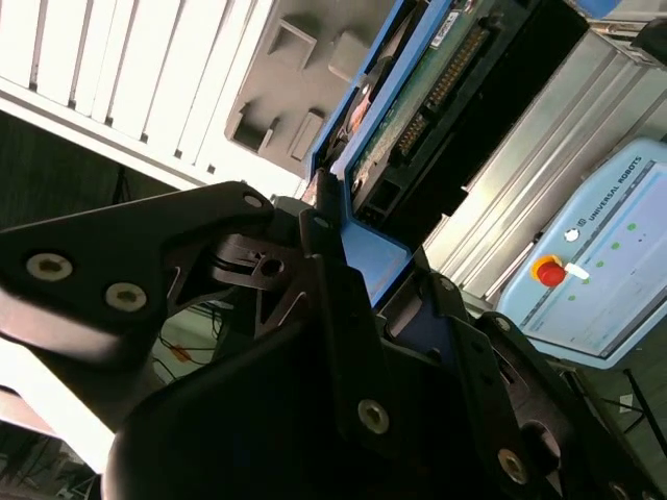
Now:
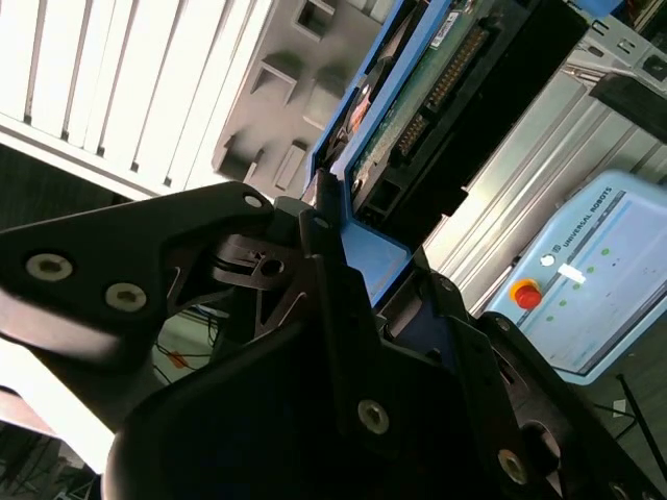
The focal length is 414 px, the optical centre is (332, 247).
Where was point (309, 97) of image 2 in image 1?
[328, 60]
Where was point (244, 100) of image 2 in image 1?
[260, 62]
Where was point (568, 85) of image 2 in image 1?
[597, 51]
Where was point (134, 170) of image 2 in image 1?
[144, 141]
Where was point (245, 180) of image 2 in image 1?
[260, 151]
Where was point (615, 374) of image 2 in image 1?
[623, 368]
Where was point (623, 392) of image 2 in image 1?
[631, 386]
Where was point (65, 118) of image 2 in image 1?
[72, 85]
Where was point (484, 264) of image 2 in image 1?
[504, 241]
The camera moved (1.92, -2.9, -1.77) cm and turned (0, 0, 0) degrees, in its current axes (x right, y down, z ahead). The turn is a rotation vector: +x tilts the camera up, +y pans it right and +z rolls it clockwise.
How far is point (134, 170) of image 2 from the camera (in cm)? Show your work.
Same point in image 1: (144, 141)
Lens distortion: small
With the camera's turn undone = (144, 141) rotated by (0, 0, 0) degrees = (144, 141)
Parallax in y = 141 − 170 = -29 px
Pixels from centre = 141 − 247 = -106 px
Depth = (focal length × move down − pixels from centre × move ahead) ÷ parallax = (414 × (-2.9) − (-106) × (-1.77)) ÷ (-29) = (-1200.6 − 187.62) ÷ (-29) = -1388.22 ÷ (-29) = 47.9 cm
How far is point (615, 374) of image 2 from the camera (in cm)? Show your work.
Same point in image 1: (623, 368)
Lens distortion: small
With the camera's turn undone = (623, 368) rotated by (0, 0, 0) degrees = (623, 368)
Parallax in x = 623 − 615 = 8 px, too small to triangulate
Estimated depth ≈ 176.7 cm
